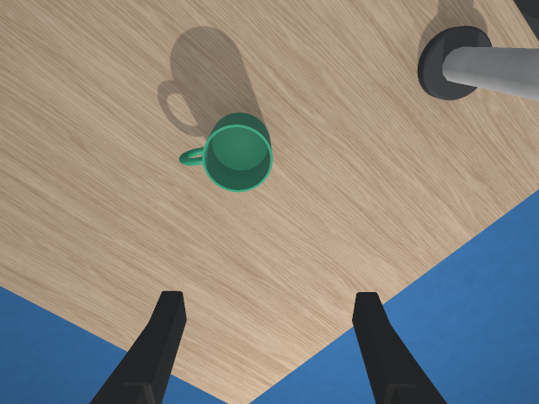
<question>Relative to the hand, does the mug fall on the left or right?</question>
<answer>left</answer>
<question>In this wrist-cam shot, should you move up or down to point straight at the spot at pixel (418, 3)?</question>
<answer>up</answer>
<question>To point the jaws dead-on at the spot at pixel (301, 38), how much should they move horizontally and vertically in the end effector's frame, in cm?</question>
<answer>3.9 to the right / 9.1 up</answer>
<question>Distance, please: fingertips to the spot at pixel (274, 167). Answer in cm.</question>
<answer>38.4</answer>
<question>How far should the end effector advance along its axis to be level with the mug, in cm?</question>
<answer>36.9</answer>
